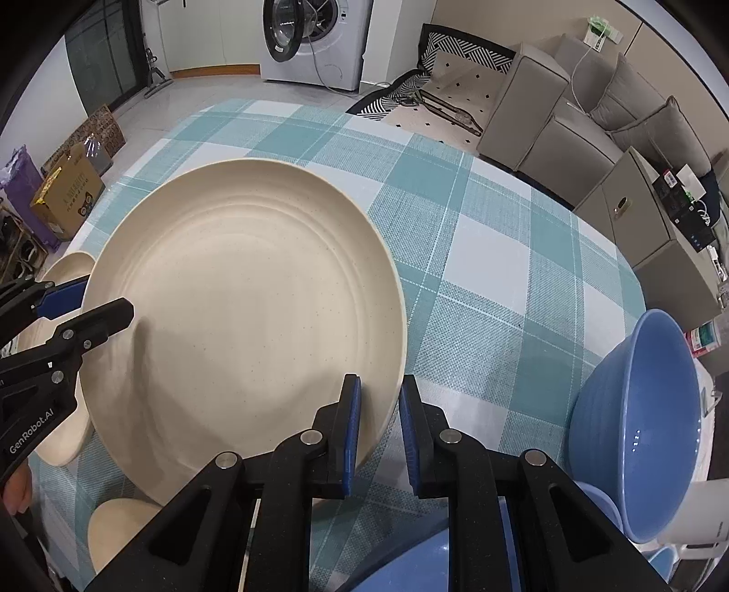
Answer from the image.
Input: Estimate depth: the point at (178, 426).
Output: 11.8 centimetres
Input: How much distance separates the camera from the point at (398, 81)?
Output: 107.4 centimetres
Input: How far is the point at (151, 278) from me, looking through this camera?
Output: 13.4 centimetres
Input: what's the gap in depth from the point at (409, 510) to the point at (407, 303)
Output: 5.1 centimetres
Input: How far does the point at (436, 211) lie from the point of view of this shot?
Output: 22.9 centimetres
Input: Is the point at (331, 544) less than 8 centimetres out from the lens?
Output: no
